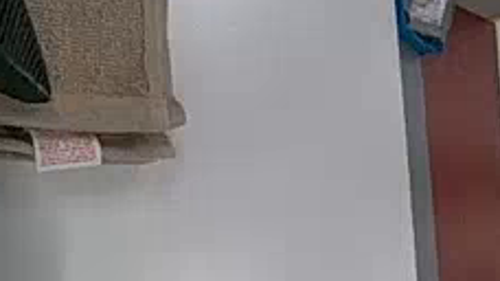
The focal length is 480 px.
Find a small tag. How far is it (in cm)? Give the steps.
Location: (66, 150)
Edges: (35, 152), (99, 145)
Size in the image = sqrt((99 - 35)^2 + (152 - 145)^2) = 64 px
Physical size: about 2.9 cm
Depth = focal length * physical size / size in the image = 480 * 2.9 / 64 = 21.8 cm
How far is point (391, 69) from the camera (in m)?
0.397
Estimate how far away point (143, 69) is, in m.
0.243
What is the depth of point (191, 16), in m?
0.276
